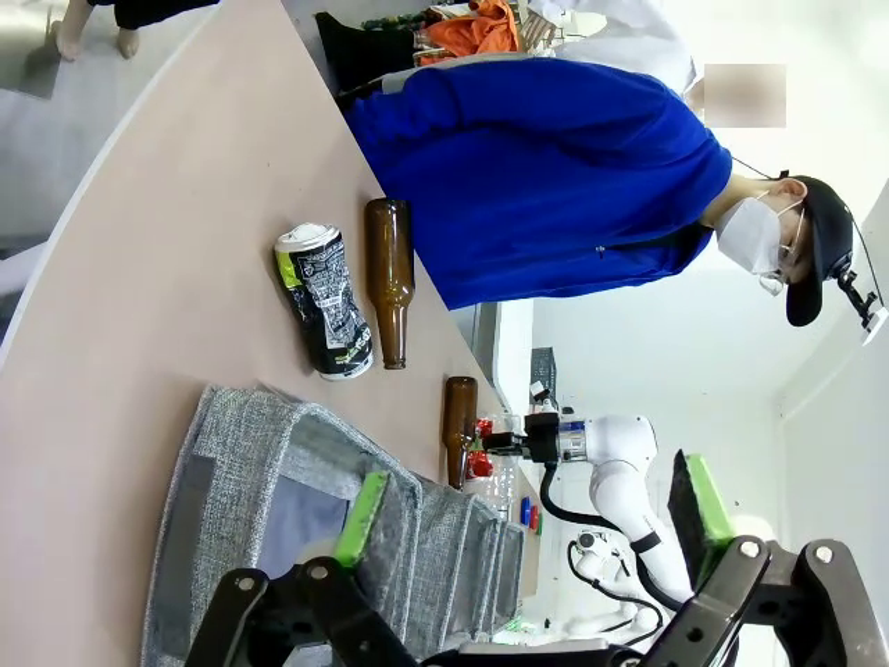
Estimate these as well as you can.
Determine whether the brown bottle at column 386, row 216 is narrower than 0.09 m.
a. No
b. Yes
b. Yes
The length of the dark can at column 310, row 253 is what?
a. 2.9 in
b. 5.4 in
b. 5.4 in
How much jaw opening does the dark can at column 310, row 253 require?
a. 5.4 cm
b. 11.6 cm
a. 5.4 cm
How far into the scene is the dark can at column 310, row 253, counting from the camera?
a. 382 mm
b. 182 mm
a. 382 mm
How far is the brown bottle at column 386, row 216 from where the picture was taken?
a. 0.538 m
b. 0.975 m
a. 0.538 m
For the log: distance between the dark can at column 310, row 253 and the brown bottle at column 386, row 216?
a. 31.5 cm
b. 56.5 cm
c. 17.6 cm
c. 17.6 cm
